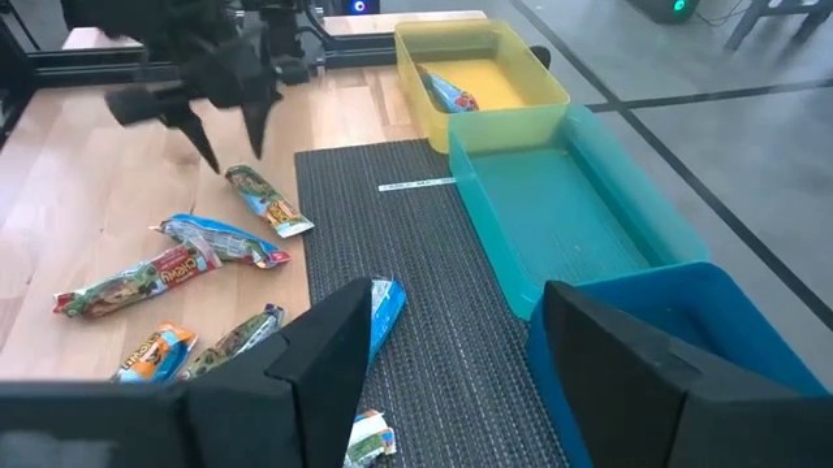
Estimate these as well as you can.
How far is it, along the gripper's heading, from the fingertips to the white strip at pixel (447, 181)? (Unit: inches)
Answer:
16.4 inches
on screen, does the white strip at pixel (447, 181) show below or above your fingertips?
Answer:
Above
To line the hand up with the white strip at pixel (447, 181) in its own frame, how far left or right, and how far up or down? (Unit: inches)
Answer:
1.1 inches right / 2.7 inches down
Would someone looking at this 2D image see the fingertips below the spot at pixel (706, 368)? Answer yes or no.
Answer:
No
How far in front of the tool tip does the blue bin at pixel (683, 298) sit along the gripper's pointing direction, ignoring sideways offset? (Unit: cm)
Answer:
26.0 centimeters
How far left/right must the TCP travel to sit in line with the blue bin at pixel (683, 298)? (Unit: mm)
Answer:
248 millimeters right
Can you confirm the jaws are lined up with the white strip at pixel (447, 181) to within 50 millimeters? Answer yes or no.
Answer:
No
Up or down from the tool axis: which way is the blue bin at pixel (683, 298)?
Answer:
Down
